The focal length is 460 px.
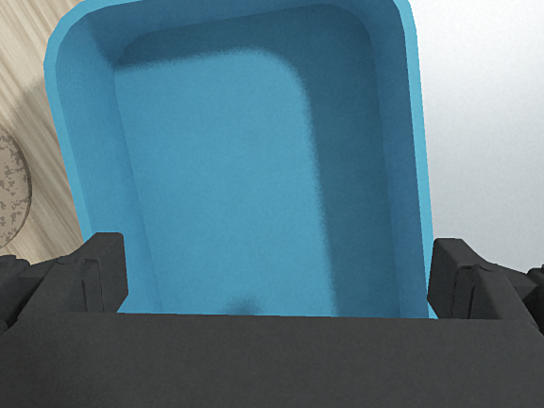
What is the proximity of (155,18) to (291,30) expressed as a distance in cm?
6.8

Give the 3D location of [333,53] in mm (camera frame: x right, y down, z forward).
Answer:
(32, -77, 234)

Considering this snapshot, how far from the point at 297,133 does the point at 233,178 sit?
42 millimetres

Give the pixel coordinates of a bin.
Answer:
[250,144]

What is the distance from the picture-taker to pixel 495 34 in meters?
0.23

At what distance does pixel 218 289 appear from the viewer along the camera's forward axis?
26.4 centimetres

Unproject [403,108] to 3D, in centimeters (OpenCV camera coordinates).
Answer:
(5.5, -4.0, 18.9)

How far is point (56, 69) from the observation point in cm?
17.9

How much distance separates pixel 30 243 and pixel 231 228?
0.386ft

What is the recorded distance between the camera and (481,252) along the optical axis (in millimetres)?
258

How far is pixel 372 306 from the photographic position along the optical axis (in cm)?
26.4

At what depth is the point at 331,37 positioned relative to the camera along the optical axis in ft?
0.76

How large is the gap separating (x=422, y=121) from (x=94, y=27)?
0.457ft

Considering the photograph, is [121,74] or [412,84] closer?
[412,84]

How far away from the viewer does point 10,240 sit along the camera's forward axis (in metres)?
0.26

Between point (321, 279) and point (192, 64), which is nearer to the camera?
point (192, 64)

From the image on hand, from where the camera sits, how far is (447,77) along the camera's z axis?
238 millimetres

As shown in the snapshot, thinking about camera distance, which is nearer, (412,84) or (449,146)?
(412,84)
